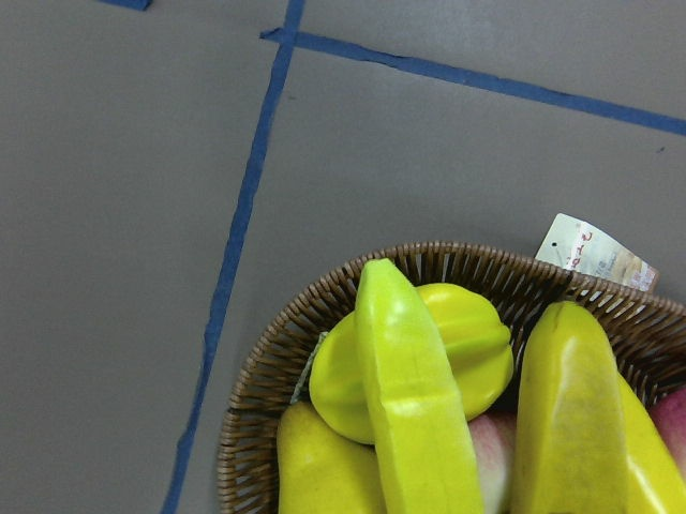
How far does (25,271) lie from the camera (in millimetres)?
298

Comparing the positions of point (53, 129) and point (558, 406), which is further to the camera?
point (53, 129)

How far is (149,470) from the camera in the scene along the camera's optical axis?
292mm

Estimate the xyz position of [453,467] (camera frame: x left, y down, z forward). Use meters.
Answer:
(-0.041, 0.079, 0.184)

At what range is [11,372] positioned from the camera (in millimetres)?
295

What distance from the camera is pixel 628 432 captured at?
0.22 metres

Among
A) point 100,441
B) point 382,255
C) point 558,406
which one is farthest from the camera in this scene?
point 100,441

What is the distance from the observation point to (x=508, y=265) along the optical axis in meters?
0.26

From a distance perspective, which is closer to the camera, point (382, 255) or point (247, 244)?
point (382, 255)

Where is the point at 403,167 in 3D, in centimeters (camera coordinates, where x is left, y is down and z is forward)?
(-3.6, -5.4, 30.5)

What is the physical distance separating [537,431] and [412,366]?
0.06m

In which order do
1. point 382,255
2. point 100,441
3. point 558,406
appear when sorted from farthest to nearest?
point 100,441 > point 382,255 > point 558,406

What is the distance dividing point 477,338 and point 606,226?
0.441 ft

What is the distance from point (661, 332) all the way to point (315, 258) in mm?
197

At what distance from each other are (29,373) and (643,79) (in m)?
0.42

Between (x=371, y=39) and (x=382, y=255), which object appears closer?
(x=382, y=255)

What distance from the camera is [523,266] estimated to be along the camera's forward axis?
0.26 m

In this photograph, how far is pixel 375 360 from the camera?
19.0cm

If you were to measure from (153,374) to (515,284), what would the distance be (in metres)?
0.21

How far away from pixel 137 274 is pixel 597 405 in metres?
0.25

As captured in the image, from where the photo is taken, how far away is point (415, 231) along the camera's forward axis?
0.993ft

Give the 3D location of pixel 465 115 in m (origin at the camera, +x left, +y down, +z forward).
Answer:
(-0.075, -0.087, 0.307)

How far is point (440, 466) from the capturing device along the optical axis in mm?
183
